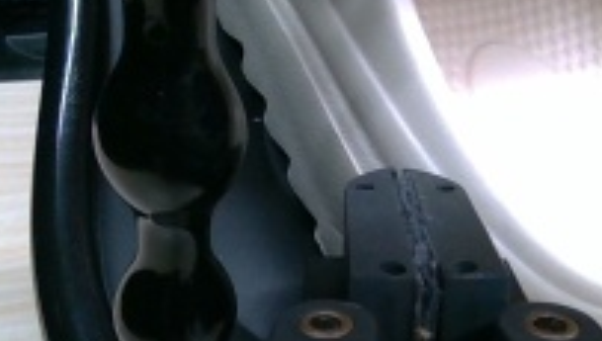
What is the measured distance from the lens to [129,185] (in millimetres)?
73

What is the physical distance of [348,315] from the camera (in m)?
0.07

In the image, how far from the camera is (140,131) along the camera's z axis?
0.226ft

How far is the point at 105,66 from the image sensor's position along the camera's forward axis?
0.480ft

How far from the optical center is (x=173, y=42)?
0.06 metres

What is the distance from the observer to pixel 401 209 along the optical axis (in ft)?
0.30

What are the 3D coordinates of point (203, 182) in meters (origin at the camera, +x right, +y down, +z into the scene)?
(-0.011, 0.001, 0.073)

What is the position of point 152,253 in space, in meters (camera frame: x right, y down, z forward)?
(-0.019, 0.011, 0.082)

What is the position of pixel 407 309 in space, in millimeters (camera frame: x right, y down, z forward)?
(13, 17, 78)

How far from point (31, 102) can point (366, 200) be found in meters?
0.36

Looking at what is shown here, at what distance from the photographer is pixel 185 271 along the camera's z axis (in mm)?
83

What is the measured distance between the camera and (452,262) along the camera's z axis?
0.08 meters

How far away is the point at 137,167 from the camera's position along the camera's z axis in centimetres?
7.1
